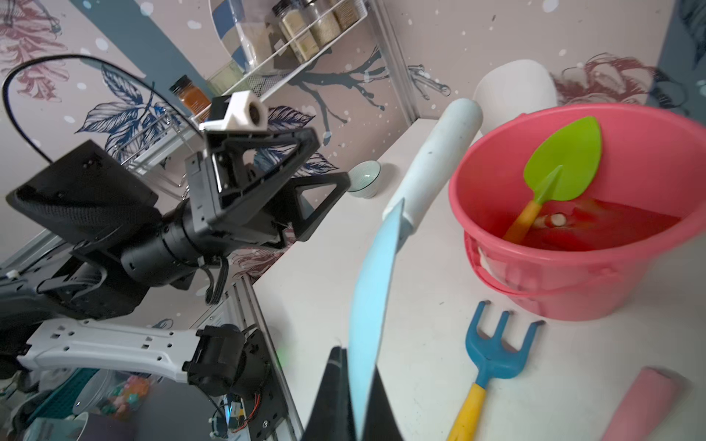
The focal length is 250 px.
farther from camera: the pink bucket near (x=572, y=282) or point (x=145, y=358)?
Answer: point (x=145, y=358)
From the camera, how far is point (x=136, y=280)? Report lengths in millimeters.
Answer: 227 millimeters
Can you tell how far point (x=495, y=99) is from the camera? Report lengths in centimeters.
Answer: 45.0 centimeters
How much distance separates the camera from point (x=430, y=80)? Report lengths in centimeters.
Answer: 73.4 centimeters
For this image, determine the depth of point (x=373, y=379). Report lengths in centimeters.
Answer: 7.1 centimeters
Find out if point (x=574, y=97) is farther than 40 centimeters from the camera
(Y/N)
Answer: Y
